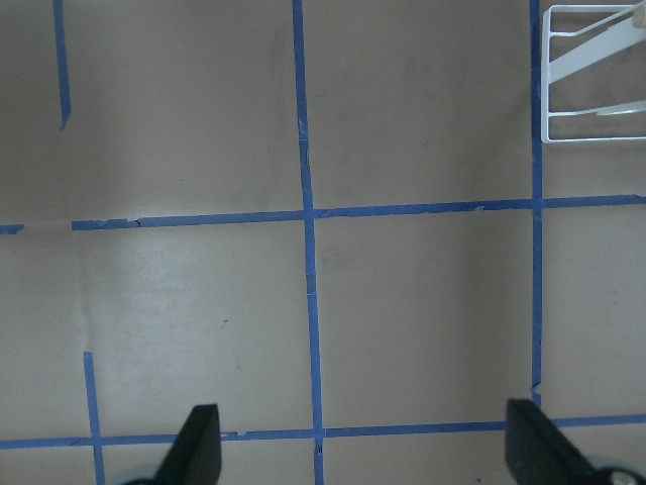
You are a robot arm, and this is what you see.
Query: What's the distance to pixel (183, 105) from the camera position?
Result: 483 mm
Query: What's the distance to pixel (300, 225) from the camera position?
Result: 494 mm
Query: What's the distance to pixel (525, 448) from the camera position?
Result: 131 mm
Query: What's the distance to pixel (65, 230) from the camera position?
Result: 498 mm
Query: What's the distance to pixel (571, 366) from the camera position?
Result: 506 mm
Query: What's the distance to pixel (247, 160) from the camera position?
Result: 488 mm
